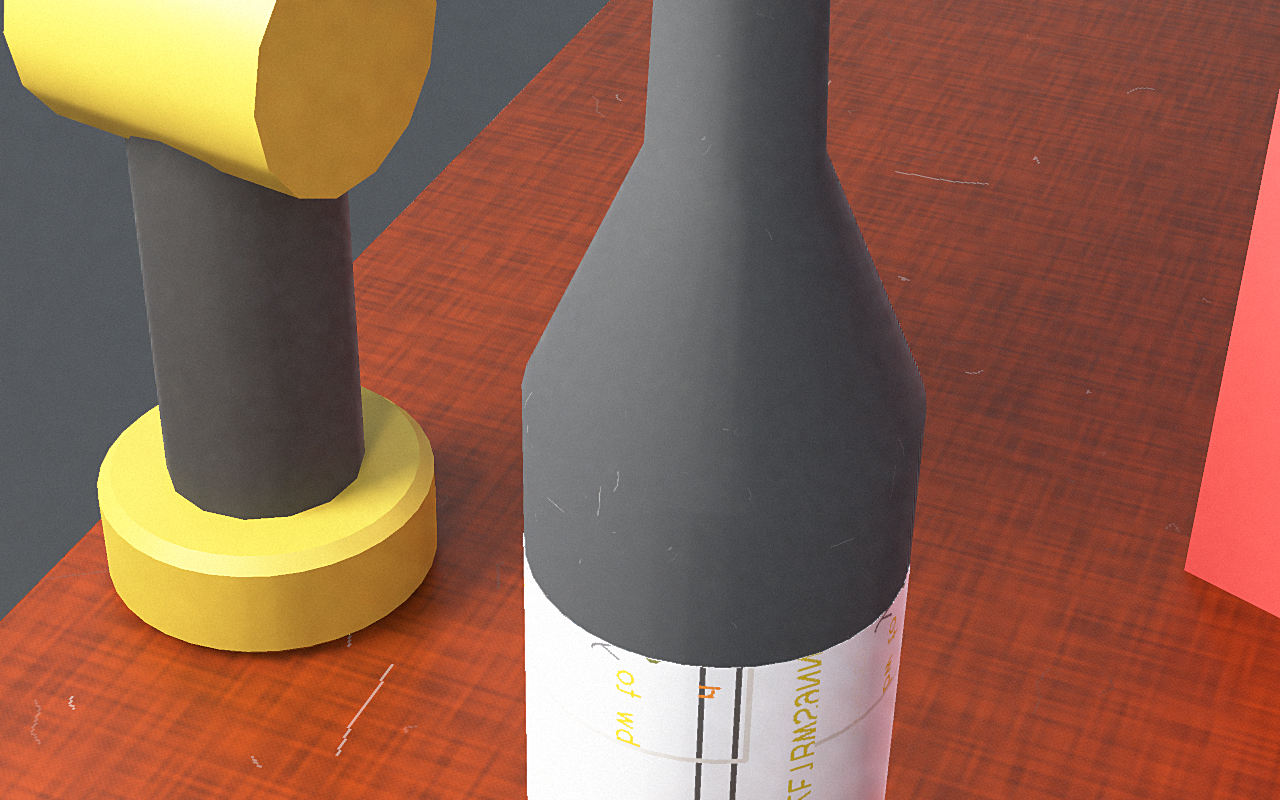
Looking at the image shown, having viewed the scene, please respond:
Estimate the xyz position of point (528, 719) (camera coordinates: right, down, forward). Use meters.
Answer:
(-0.023, 0.065, 0.472)

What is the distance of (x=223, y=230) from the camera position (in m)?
0.586

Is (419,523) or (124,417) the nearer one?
(419,523)

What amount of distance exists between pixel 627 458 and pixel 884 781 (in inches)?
4.46

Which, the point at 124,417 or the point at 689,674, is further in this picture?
the point at 124,417

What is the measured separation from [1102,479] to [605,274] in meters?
0.351

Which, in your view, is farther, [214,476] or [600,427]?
[214,476]

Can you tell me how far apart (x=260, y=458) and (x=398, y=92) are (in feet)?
0.363

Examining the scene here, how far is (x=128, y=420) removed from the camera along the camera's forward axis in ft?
7.021

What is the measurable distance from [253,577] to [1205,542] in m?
0.275

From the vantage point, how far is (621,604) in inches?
16.56

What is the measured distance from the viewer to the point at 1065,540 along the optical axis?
695mm

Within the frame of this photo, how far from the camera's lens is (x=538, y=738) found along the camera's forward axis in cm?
46.5

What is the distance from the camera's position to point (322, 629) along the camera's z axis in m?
0.643

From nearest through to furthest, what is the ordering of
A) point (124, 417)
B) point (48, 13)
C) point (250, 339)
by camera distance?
point (48, 13) → point (250, 339) → point (124, 417)

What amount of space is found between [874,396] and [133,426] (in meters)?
0.327

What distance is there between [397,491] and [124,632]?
0.287 feet

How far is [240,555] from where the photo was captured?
2.059 ft

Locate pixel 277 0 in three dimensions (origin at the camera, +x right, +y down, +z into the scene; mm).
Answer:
(-84, -93, 534)

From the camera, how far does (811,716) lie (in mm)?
436

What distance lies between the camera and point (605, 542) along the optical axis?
0.415 metres

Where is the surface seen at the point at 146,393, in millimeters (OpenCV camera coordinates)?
(-466, -6, 2176)

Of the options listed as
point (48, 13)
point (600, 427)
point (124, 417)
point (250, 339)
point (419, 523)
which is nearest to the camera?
point (600, 427)
